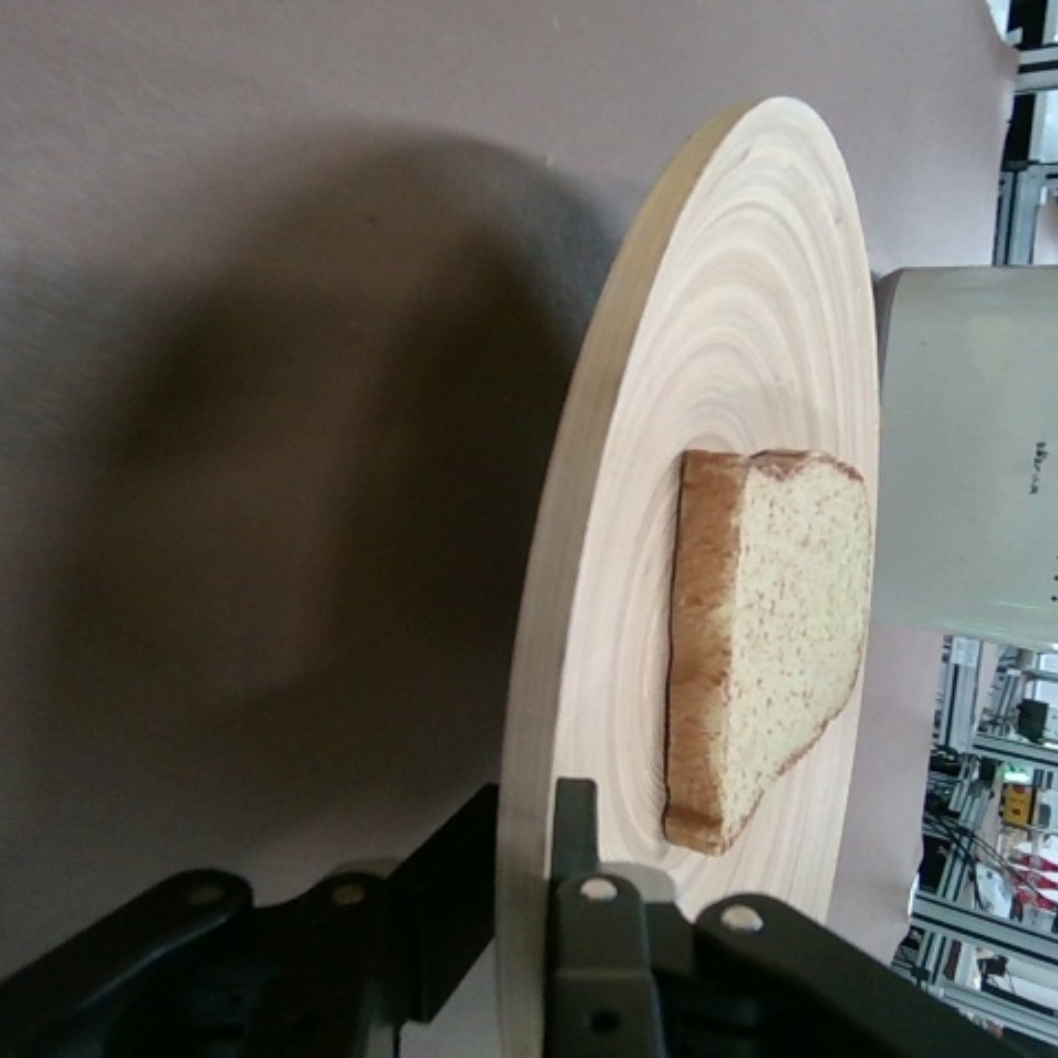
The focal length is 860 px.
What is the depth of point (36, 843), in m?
0.143
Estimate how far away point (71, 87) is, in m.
0.132
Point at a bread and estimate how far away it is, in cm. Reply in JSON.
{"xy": [772, 583], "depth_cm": 24.4}
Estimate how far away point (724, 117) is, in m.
0.183
